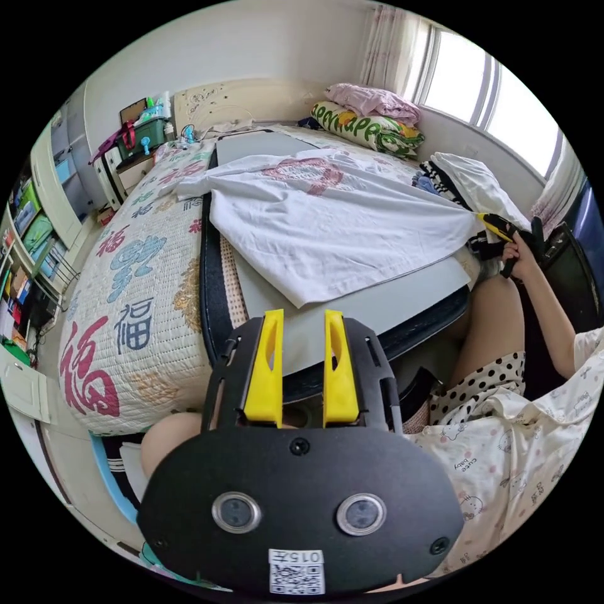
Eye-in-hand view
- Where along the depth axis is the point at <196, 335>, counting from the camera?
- About 25.5 cm from the camera.
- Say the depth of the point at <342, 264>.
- Looks like 33.8 cm.
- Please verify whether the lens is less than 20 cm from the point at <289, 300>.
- nope
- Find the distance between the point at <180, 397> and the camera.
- The depth is 26.9 cm.
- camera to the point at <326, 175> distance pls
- Roughly 54.1 cm.
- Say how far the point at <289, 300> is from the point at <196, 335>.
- Somewhere around 16.5 cm.
